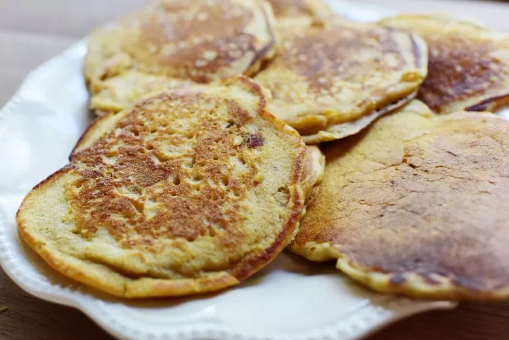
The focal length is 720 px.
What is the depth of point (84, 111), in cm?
36.4
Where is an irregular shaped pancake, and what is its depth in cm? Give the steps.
Pixel: (171, 194)
Edge pixels: (29, 243), (305, 149)
Size in the image = √((305 − 29)² + (243 − 149)²) = 292 px
Actual size ≈ 11.8 cm
Distance from the camera = focal length × actual size / size in the image = 720 × 11.8 / 292 = 29.1 cm
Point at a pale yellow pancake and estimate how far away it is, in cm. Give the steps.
Pixel: (342, 77)
Edge pixels: (271, 95), (427, 56)
Size in the image = √((427 − 271)² + (95 − 56)²) = 161 px
Actual size ≈ 7.7 cm
Distance from the camera = focal length × actual size / size in the image = 720 × 7.7 / 161 = 34.4 cm
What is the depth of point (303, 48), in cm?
37.0
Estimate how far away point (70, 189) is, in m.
0.302
